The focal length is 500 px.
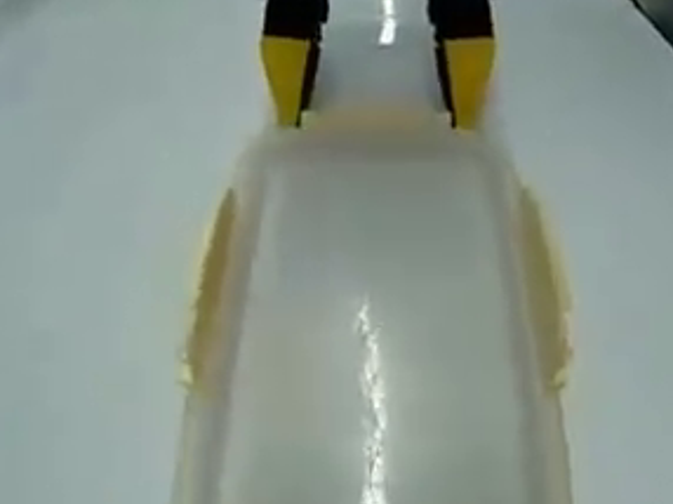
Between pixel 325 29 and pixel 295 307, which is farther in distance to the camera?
pixel 325 29

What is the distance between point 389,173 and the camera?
0.202 metres

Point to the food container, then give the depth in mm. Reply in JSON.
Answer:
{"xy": [372, 366], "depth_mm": 140}

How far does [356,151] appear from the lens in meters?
0.213

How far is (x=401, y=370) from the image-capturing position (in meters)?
0.138

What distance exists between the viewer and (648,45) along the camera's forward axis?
0.283m

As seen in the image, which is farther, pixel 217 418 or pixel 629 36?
pixel 629 36

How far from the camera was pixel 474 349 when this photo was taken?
0.144m

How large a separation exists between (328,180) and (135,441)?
0.122m

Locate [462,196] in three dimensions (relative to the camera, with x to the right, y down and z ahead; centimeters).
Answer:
(4.8, -2.3, 19.0)

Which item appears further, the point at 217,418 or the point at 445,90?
the point at 445,90

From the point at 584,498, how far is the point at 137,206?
0.203 m

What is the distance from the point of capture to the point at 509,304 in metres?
0.157

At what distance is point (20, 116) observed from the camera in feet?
0.961

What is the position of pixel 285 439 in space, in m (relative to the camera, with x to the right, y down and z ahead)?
(-0.015, 0.050, 0.129)

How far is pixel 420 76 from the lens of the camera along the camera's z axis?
0.247 metres

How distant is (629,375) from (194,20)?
352 mm

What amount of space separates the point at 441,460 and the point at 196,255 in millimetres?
116
